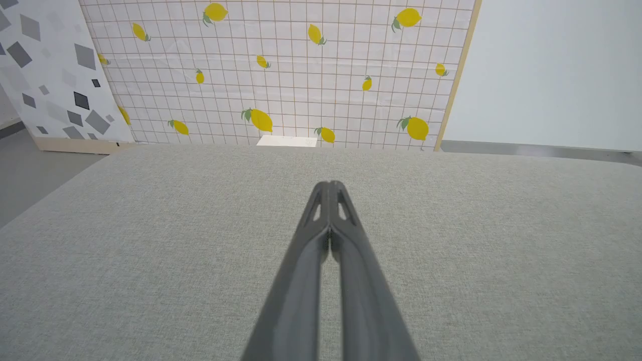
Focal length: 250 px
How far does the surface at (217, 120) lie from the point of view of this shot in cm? 88.0
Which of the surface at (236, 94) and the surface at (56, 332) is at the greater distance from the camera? surface at (236, 94)
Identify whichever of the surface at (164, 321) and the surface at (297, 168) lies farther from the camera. surface at (297, 168)
